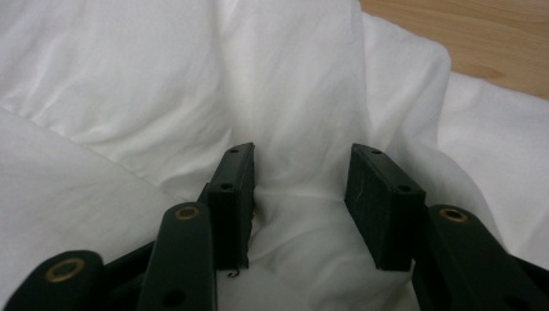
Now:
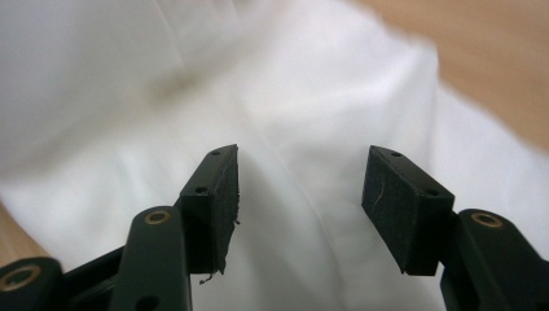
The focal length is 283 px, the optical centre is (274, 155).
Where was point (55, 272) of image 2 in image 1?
on the gripper
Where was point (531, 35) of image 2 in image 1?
out of view
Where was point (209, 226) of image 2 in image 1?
on the gripper
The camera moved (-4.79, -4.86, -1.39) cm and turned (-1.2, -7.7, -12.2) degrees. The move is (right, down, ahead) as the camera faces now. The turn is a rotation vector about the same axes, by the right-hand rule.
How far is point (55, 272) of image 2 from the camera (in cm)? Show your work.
In image 1: it moves with the camera, so can't triangulate
Depth by eye ≈ 5.5 cm
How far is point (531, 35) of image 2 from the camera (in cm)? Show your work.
In image 1: out of view, so can't triangulate
Depth by eye ≈ 22.7 cm
